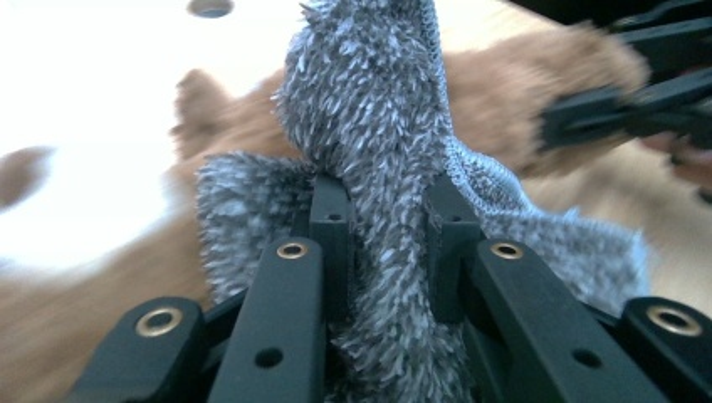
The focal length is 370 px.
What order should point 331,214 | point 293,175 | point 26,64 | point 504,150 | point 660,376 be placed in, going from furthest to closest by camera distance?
point 26,64 → point 504,150 → point 293,175 → point 331,214 → point 660,376

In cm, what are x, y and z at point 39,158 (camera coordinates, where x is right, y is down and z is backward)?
(-20.9, -2.9, -23.9)

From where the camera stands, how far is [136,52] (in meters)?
0.311

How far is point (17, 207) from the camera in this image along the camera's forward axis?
21.7 centimetres

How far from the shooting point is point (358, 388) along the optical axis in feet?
0.274

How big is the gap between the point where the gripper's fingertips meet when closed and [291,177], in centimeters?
2.6

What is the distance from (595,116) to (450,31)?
0.816ft

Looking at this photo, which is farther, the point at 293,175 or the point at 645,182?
the point at 645,182

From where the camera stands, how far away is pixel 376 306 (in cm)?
8.9

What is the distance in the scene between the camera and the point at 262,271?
7.2 cm

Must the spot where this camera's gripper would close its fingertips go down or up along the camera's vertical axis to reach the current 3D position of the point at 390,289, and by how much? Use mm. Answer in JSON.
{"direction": "down", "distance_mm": 26}

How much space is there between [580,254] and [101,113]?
31.0 cm

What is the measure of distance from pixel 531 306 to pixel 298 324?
0.039 m

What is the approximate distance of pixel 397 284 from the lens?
90mm

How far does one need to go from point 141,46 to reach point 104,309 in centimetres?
23.9

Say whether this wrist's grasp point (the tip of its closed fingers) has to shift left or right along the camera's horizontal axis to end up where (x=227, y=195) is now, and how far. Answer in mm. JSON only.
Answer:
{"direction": "left", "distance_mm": 43}

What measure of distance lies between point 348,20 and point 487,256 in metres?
0.070

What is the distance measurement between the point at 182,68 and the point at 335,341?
29.6cm

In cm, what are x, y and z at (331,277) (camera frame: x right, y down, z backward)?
(-0.6, 1.8, -8.8)

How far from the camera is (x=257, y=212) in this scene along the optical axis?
106 mm

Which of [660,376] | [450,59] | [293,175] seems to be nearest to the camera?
[660,376]

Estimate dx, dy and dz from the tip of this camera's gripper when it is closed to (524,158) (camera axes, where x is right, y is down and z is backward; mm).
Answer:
(73, -15, -60)

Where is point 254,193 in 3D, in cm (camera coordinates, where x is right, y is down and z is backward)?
(-3.0, -0.2, -10.9)

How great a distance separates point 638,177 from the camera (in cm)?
26.3

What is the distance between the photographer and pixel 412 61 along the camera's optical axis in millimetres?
99

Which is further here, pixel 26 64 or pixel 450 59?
pixel 26 64

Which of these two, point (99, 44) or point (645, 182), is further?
point (99, 44)
